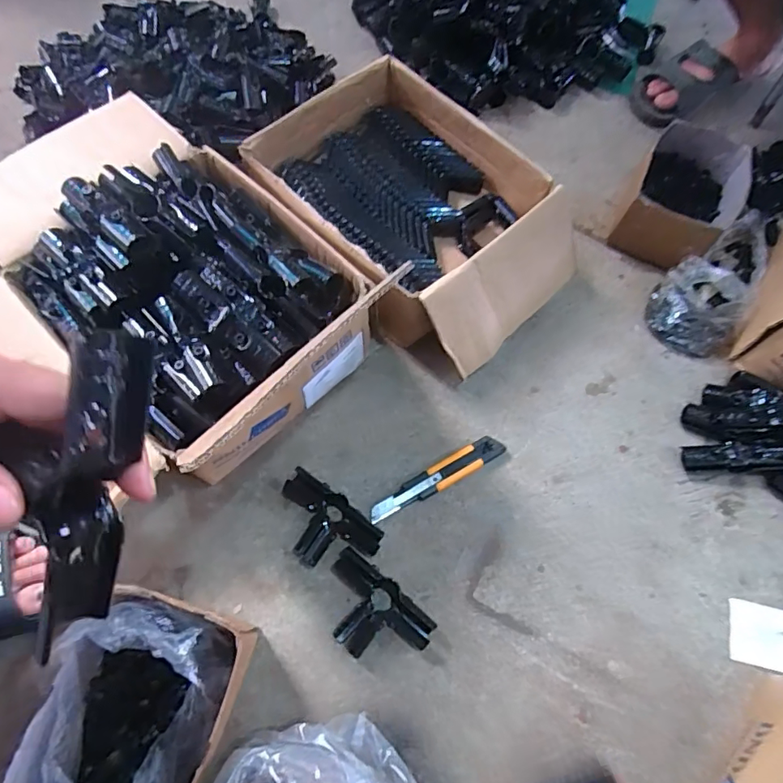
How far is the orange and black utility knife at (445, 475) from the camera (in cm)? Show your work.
Edges: (370, 518), (498, 441)
Physical size across the view ≈ 18.8 cm
Size in the image = √((498 - 370)² + (518 - 441)²) = 149 px
Focal length ≈ 520 px
Distance from the camera = focal length × physical size / size in the image = 520 × 18.8 / 149 = 65.6 cm
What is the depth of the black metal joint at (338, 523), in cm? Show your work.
Edges: (289, 479), (371, 557)
Physical size across the view ≈ 13.3 cm
Size in the image = √((371 - 289)² + (557 - 479)²) = 113 px
Distance from the camera = focal length × physical size / size in the image = 520 × 13.3 / 113 = 61.2 cm
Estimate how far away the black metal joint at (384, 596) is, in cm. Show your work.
Edges: (333, 564), (423, 650)
Physical size across the view ≈ 13.8 cm
Size in the image = √((423 - 333)² + (650 - 564)²) = 124 px
Distance from the camera = focal length × physical size / size in the image = 520 × 13.8 / 124 = 57.9 cm
